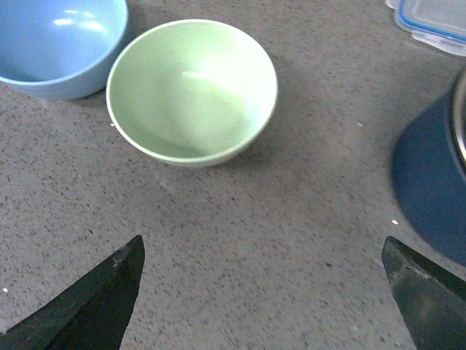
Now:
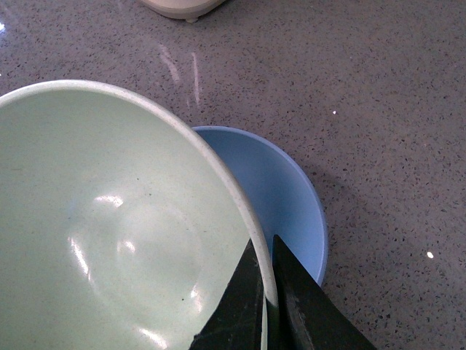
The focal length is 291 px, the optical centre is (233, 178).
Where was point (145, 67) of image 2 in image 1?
out of view
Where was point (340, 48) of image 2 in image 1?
out of view
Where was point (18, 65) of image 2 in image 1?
out of view
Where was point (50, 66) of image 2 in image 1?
out of view
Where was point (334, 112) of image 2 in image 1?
out of view
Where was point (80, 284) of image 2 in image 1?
out of view
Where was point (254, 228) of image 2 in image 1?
moved
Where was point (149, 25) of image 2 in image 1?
out of view
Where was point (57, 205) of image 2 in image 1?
out of view
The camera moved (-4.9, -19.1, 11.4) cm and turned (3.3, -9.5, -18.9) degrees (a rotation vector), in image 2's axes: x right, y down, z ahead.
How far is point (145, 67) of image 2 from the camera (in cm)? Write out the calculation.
Match in image 1: out of view, so can't triangulate
Depth ≈ 29.0 cm
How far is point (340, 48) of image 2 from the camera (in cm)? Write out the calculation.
Match in image 1: out of view, so can't triangulate
Depth ≈ 29.3 cm
